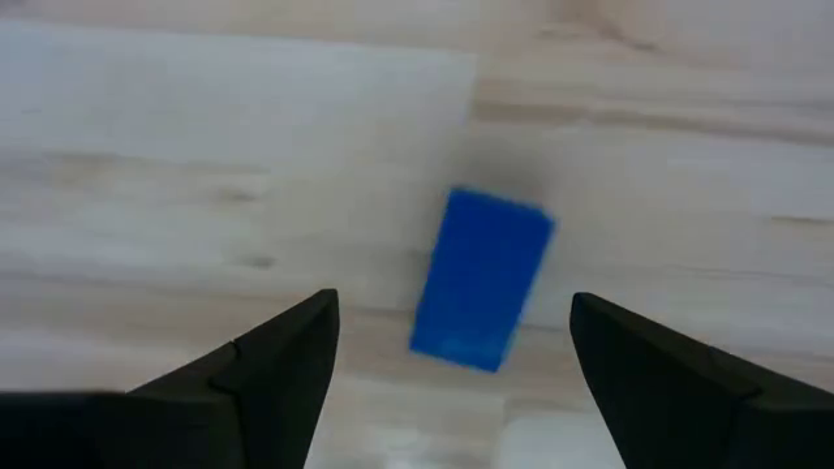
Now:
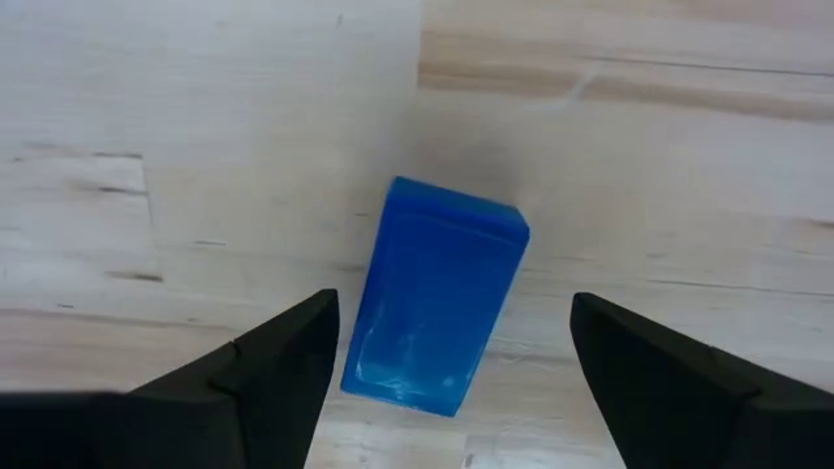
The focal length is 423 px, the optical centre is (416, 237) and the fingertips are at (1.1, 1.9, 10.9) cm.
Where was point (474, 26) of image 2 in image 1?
[512, 74]
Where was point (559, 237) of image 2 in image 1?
[580, 229]
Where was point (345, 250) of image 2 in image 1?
[415, 242]
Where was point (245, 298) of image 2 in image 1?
[337, 279]
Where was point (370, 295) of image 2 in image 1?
[431, 276]
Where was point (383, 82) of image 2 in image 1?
[445, 115]
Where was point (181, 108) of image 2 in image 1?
[298, 136]
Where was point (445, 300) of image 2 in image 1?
[489, 278]
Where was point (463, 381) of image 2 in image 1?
[502, 344]
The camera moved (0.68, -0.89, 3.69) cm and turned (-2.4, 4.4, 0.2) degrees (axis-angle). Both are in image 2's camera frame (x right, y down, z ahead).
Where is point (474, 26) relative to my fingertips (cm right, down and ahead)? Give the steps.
Match in image 1: (512, 74)
Lens distortion: small
With the camera's turn undone = (512, 74) rotated by (2.4, -4.4, -0.2) degrees = (479, 56)
Parallax in y = 56 - 26 = 30 px
Pixels from centre = 56 - 237 = -181 px
Depth = (focal length × move down - pixels from centre × move ahead) / parallax = (423 × (-0.89) - (-181) × 3.69) / 30 = (-376.47 - (-667.89)) / 30 = 291.42 / 30 = 9.7 cm
Right of the camera = (x - centre x) × depth / focal length = (474 - 416) × 9.7 / 423 = 1.3 cm
Down from the camera = (y - centre y) × depth / focal length = (26 - 237) × 9.7 / 423 = -4.8 cm
From the fingertips = (right, down, depth) - fingertips = (1.3, -4.8, 9.7) - (1.1, 1.9, 10.9) = (0.2, -6.7, -1.2) cm
Between the fingers? no
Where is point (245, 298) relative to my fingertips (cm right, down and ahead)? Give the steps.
Match in image 1: (337, 279)
Lens distortion: small
With the camera's turn undone = (337, 279) rotated by (2.4, -4.4, -0.2) degrees = (303, 262)
Parallax in x = 303 - 245 = 58 px
Pixels from centre = 303 - 416 = -113 px
Depth = (focal length × move right - pixels from centre × move ahead) / parallax = (423 × 0.68 - (-113) × 3.69) / 58 = (287.64 - (-416.97)) / 58 = 704.61 / 58 = 12.1 cm
Right of the camera = (x - centre x) × depth / focal length = (245 - 416) × 12.1 / 423 = -4.9 cm
Down from the camera = (y - centre y) × depth / focal length = (298 - 237) × 12.1 / 423 = 1.7 cm
From the fingertips = (right, down, depth) - fingertips = (-4.9, 1.7, 12.1) - (1.1, 1.9, 10.9) = (-6.0, -0.2, 1.2) cm
Between the fingers? no
